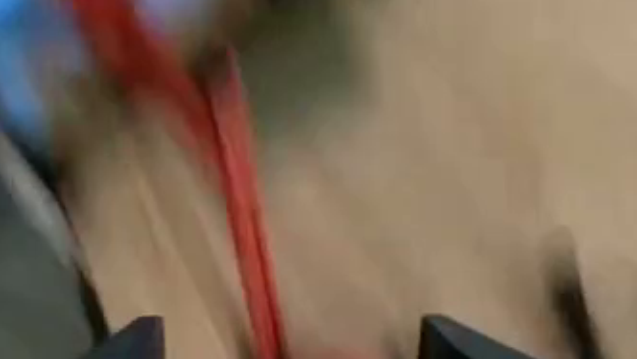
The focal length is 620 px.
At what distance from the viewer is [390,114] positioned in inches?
25.24

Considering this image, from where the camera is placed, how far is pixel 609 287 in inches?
19.37

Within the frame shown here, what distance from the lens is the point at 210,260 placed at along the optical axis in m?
0.617

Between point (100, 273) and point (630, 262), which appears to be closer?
point (630, 262)

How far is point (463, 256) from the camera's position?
0.539 metres

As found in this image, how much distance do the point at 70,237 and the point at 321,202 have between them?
11.59 inches

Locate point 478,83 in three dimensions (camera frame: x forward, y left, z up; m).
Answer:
(0.629, -0.150, 0.090)

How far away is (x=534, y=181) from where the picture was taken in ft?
1.828

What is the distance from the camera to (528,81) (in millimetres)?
613

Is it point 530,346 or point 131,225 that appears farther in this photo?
point 131,225

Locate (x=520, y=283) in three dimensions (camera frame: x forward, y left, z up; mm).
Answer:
(514, -159, -84)

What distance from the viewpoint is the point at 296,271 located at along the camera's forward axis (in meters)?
0.579

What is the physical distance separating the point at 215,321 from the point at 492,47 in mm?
379

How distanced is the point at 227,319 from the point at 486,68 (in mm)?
347

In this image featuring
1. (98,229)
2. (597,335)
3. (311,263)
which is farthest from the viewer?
(98,229)

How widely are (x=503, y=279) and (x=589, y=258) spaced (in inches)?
2.56

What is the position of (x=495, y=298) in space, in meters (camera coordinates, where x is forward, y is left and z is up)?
(0.512, -0.140, -0.096)

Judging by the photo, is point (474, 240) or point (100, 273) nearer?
point (474, 240)

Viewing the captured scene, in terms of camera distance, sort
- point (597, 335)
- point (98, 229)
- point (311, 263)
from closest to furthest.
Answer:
point (597, 335) → point (311, 263) → point (98, 229)

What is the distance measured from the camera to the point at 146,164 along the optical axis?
0.714 metres

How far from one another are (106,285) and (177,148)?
6.93 inches

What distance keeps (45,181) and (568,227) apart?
539mm

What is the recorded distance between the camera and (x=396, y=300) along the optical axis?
0.536m
